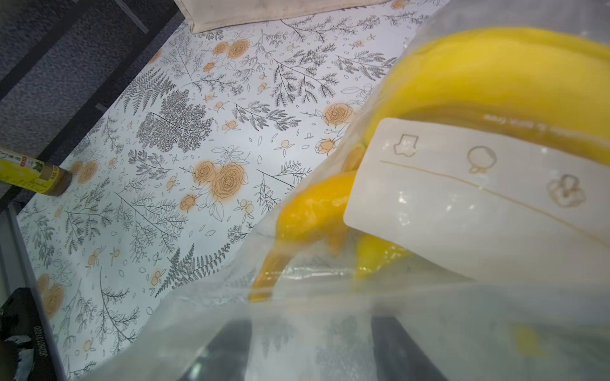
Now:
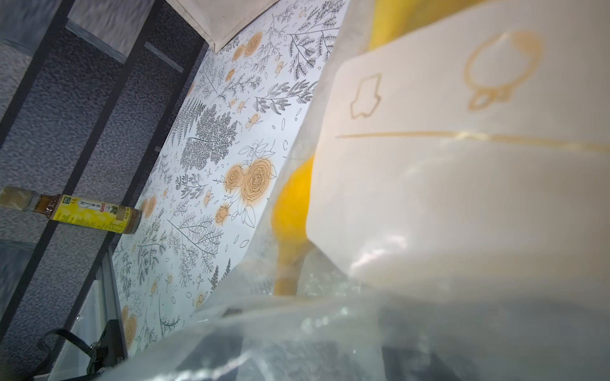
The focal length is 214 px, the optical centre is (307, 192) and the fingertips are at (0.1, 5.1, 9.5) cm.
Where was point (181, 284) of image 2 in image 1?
[132, 260]
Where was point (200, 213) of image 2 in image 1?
[161, 196]
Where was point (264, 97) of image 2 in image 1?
[244, 108]
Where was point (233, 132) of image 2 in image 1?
[207, 127]
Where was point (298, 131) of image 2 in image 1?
[273, 152]
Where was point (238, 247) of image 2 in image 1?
[204, 235]
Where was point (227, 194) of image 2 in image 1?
[196, 185]
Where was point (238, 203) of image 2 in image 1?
[207, 197]
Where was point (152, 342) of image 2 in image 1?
[88, 311]
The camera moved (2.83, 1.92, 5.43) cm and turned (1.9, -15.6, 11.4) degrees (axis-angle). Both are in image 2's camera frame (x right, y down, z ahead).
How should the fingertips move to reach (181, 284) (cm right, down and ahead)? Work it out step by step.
Same point in image 1: (132, 260)
Lens distortion: small
Without the rotation = (132, 260) rotated by (-1.9, 15.6, -11.4) degrees = (226, 281)
Shift in x = 226 - 181 = 45 px
Pixels from centre = 226 - 307 = -81 px
Depth = (focal length * move right - pixels from centre * move ahead) / shift = (214 * 2.83 - (-81) * 5.43) / 45 = (605.62 - (-439.83)) / 45 = 1045.45 / 45 = 23.2 cm
Right of the camera: about -13.7 cm
Down from the camera: about 9.5 cm
From the fingertips = (right, down, depth) - fingertips = (-13.7, 9.5, 23.2) - (0.1, 5.1, 9.5) = (-13.8, 4.4, 13.7) cm
Between the fingers? no
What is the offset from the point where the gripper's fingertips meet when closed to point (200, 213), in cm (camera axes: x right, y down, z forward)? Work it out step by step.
Same point in image 1: (161, 196)
Lens distortion: small
Without the rotation = (161, 196) rotated by (-1.9, 15.6, -11.4) degrees = (238, 222)
Shift in x = 238 - 200 = 38 px
Pixels from centre = 238 - 307 = -69 px
Depth = (focal length * move right - pixels from centre * move ahead) / shift = (214 * 2.83 - (-69) * 5.43) / 38 = (605.62 - (-374.67)) / 38 = 980.29 / 38 = 25.8 cm
Right of the camera = (x - centre x) * depth / focal length = (200 - 307) * 25.8 / 214 = -12.9 cm
Down from the camera = (y - centre y) * depth / focal length = (213 - 192) * 25.8 / 214 = 2.5 cm
From the fingertips = (right, down, depth) - fingertips = (-12.9, 2.5, 25.8) - (0.1, 5.1, 9.5) = (-13.0, -2.6, 16.3) cm
Between the fingers? no
